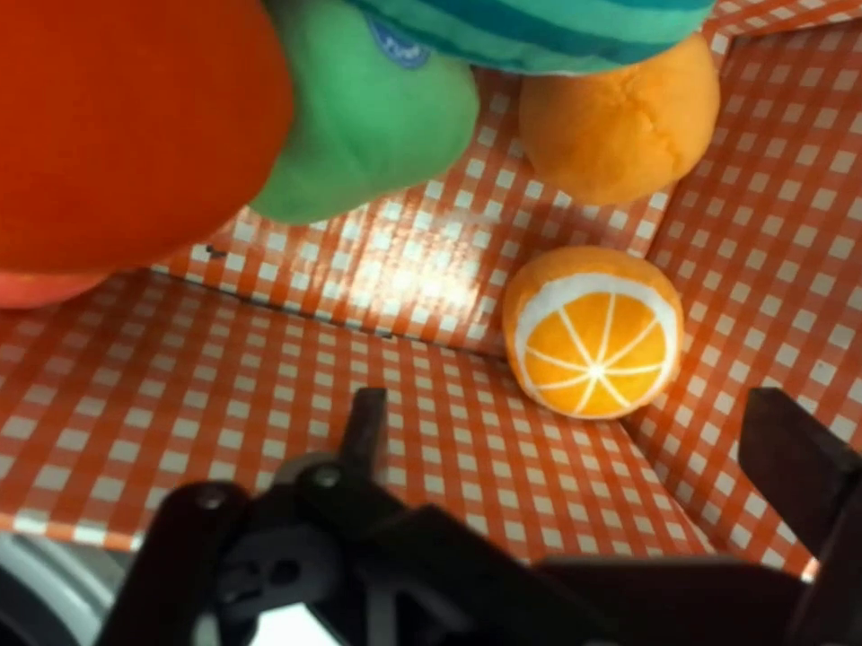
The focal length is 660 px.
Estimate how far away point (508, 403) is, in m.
0.220
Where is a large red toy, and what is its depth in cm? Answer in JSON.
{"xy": [65, 126], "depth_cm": 8.6}
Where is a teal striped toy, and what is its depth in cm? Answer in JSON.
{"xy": [558, 28], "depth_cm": 13.0}
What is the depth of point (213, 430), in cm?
16.1
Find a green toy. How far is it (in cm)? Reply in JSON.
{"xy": [378, 117], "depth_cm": 14.4}
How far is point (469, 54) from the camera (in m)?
0.138
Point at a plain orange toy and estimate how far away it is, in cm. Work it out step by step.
Position in the image: (620, 126)
Opposite edges: (525, 154), (719, 102)
Size in the image = √((719 - 525)² + (154 - 102)²) = 201 px
Real size ≈ 5.5 cm
Depth = focal length × real size / size in the image = 660 × 5.5 / 201 = 18.1 cm
